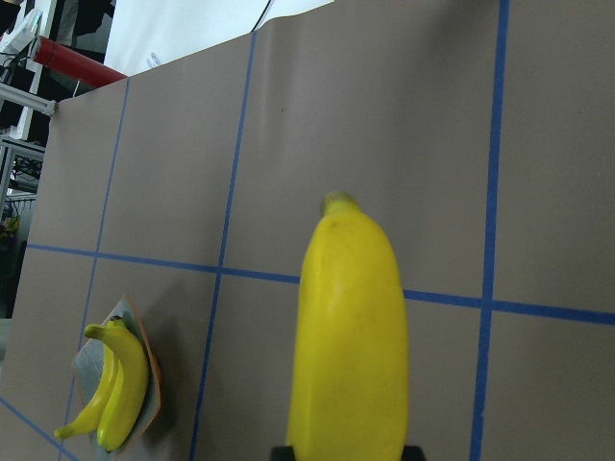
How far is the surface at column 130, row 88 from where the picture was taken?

The depth is 0.971 m.

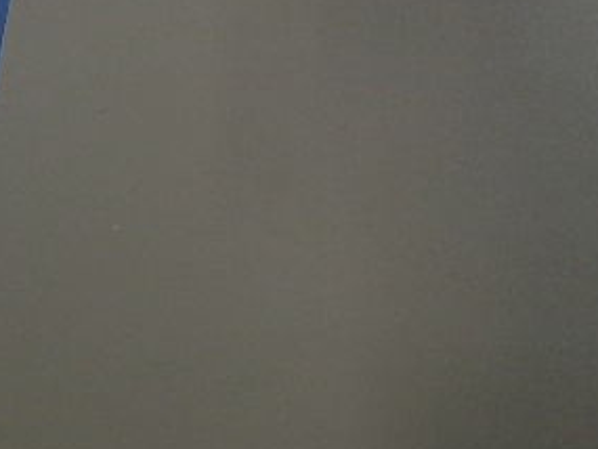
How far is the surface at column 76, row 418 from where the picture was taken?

The depth is 0.457 m.

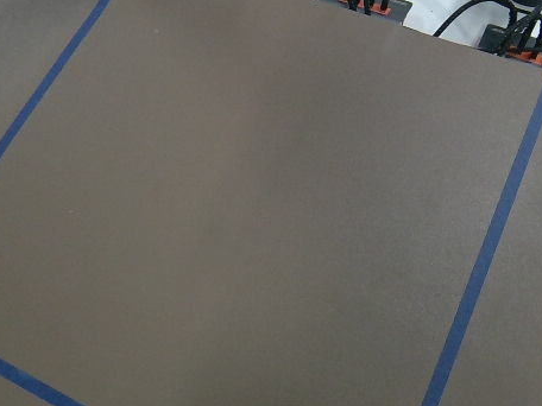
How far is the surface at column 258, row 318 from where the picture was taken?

The depth is 0.397 m.

